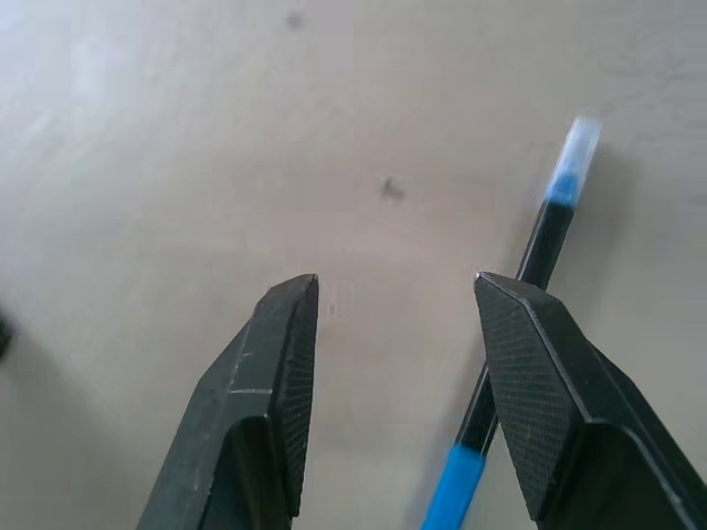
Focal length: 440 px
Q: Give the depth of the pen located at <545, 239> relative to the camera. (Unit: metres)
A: ~0.130 metres.
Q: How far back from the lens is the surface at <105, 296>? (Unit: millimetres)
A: ~143 millimetres.
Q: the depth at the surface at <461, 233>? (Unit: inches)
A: ~5.5 inches.
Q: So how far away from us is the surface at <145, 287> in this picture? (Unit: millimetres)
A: ~143 millimetres.
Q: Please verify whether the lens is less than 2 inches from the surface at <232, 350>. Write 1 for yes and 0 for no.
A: 0
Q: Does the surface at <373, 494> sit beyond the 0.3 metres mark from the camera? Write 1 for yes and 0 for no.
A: 0
